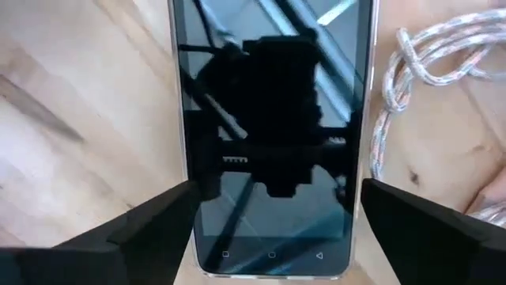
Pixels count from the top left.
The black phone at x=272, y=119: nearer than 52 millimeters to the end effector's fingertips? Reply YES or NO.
YES
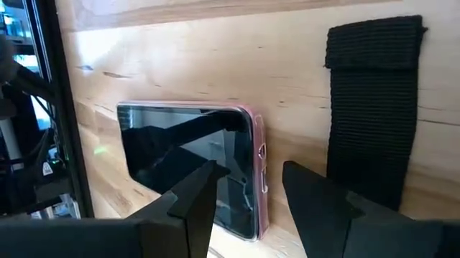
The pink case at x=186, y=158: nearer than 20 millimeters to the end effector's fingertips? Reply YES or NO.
NO
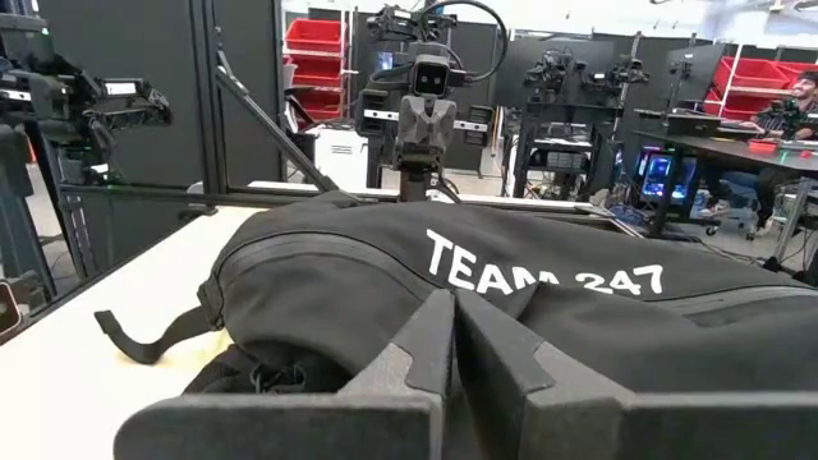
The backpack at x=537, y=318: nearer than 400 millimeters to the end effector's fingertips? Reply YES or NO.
YES
